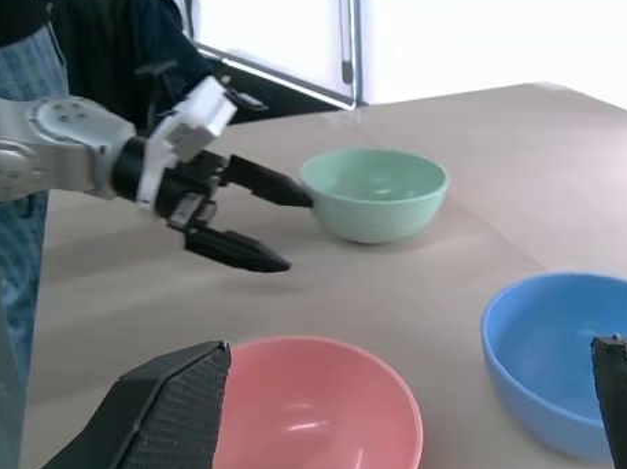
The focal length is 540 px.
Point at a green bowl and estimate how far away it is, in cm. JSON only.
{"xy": [364, 183], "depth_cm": 54.9}
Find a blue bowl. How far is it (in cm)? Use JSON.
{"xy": [541, 322], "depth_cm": 35.0}
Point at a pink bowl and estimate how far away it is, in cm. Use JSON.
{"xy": [321, 436], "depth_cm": 30.4}
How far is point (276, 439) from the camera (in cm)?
30.3
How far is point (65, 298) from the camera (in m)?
0.412
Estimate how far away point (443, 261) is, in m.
0.460
